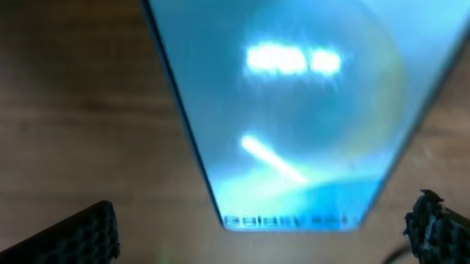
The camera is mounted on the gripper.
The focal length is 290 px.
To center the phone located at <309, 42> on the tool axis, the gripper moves 1.5 cm to the right and 5.6 cm up.
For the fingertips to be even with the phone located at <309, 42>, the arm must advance 0.7 cm.
